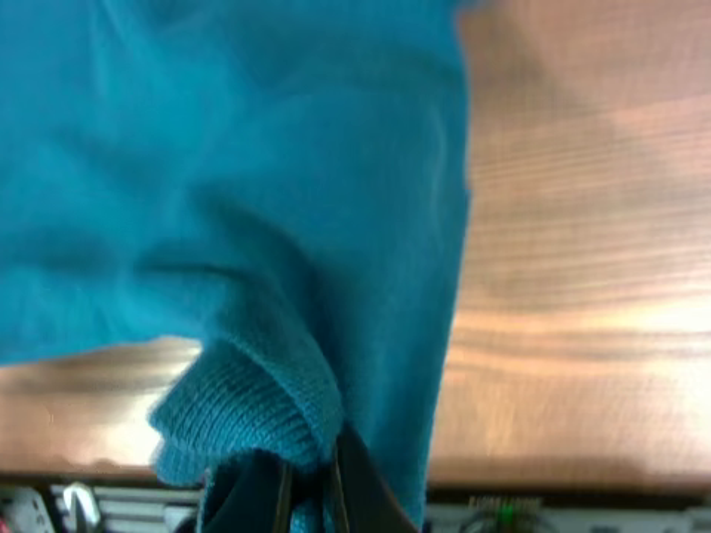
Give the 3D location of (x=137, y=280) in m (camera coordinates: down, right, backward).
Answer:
(0.008, -0.130, -0.277)

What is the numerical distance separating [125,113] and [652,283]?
1.054ft

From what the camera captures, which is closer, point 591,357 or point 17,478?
point 591,357

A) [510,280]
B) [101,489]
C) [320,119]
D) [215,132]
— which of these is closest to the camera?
[320,119]

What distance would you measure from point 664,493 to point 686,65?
24.8 centimetres

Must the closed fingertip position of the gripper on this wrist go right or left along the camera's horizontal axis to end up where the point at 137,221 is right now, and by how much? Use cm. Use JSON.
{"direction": "left", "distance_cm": 12.5}

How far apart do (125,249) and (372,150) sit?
165 mm

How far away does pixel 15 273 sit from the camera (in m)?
0.313

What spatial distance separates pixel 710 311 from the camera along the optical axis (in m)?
0.276

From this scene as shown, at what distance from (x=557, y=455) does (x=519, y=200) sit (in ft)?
0.548

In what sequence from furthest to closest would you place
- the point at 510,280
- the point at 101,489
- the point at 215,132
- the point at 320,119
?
the point at 101,489 > the point at 510,280 > the point at 215,132 > the point at 320,119

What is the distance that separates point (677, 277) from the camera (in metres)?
0.275

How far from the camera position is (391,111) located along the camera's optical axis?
9.44 inches

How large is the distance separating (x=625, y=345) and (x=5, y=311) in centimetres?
40.8

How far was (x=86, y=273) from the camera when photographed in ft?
0.984

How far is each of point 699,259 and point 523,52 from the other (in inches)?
5.74

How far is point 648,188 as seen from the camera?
0.267 m

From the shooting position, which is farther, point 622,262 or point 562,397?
point 562,397

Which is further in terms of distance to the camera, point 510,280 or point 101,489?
point 101,489

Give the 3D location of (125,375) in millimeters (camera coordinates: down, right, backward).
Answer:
(90, -191, -384)

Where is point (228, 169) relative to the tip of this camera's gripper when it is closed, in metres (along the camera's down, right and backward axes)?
(-0.087, -0.061, -0.161)

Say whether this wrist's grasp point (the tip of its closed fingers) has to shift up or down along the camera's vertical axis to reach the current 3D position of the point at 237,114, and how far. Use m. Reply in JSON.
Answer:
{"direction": "up", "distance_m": 0.117}

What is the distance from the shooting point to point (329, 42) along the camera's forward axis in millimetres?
247

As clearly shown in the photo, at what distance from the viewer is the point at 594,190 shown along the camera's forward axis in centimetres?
27.3

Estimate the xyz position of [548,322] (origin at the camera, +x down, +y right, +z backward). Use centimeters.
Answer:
(3.3, 11.5, -29.7)

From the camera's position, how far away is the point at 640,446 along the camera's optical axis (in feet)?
0.999

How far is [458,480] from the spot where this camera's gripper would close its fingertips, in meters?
0.281
